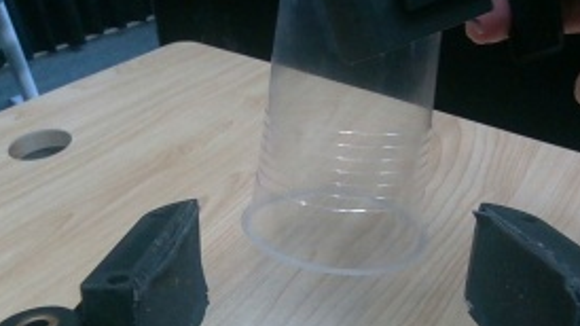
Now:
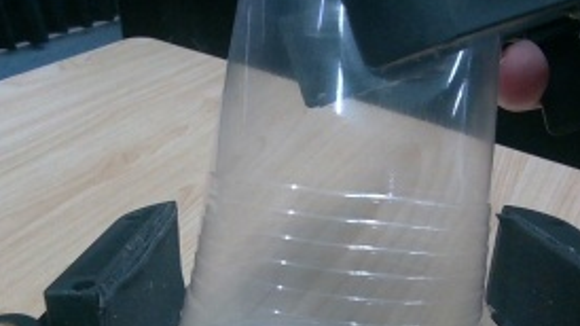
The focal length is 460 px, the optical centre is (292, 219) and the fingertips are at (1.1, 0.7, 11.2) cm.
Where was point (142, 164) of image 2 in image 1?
[196, 154]
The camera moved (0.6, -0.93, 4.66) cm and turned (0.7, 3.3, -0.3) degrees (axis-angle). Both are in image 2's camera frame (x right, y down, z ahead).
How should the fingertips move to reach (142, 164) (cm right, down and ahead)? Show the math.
In image 1: (196, 154)
Lens distortion: small
Corrected for the turn = (196, 154) rotated by (-0.7, -3.3, 0.3) degrees = (169, 158)
Parallax in x = 169 - 142 = 27 px
Pixels from centre = 169 - 292 = -123 px
Depth = (focal length * move right - pixels from centre * move ahead) / parallax = (460 * 0.6 - (-123) * 4.66) / 27 = (276 - (-573.18)) / 27 = 849.18 / 27 = 31.5 cm
Right of the camera = (x - centre x) * depth / focal length = (142 - 292) * 31.5 / 460 = -10.3 cm
Down from the camera = (y - centre y) * depth / focal length = (164 - 219) * 31.5 / 460 = -3.8 cm
Offset = (right, down, depth) - fingertips = (-10.3, -3.8, 31.5) - (1.1, 0.7, 11.2) = (-11.4, -4.5, 20.3) cm
If I closed now, would that point be between the fingertips? no
